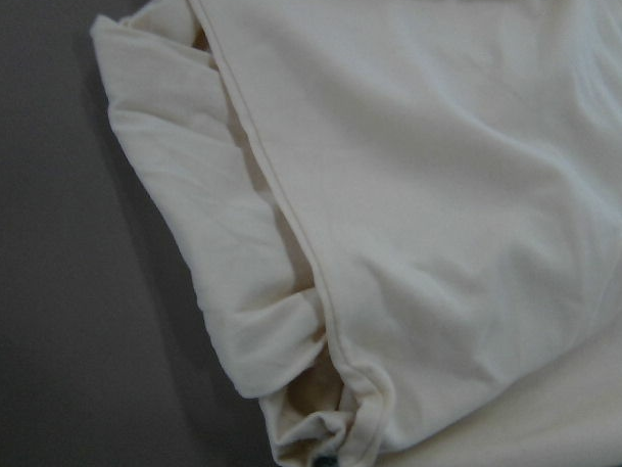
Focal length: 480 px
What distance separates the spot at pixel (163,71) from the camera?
~0.169 meters.
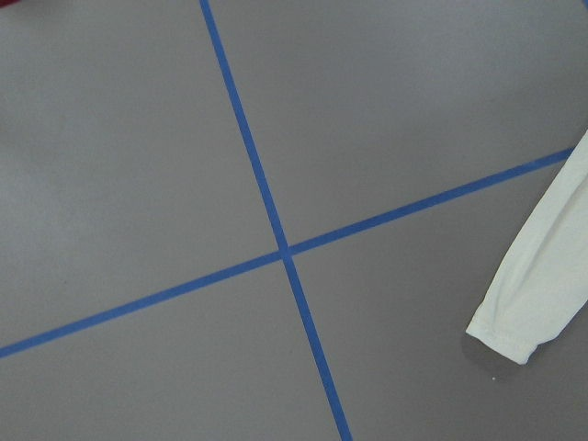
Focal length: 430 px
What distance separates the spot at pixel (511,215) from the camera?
~0.429 meters.
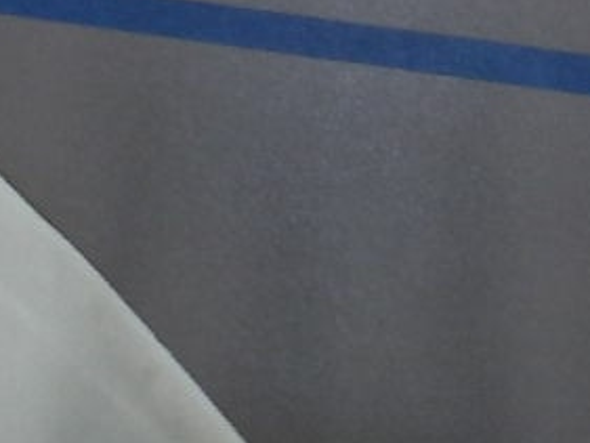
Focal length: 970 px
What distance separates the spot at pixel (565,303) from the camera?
~0.189 meters.
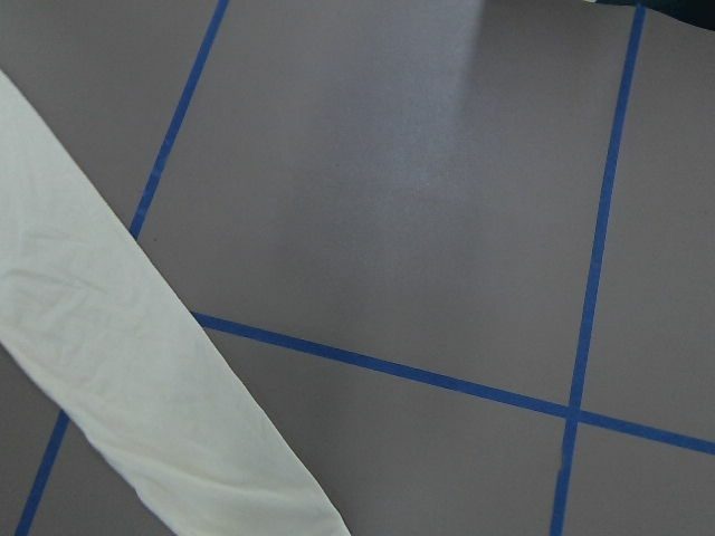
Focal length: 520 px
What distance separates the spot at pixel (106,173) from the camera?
~0.466 meters.
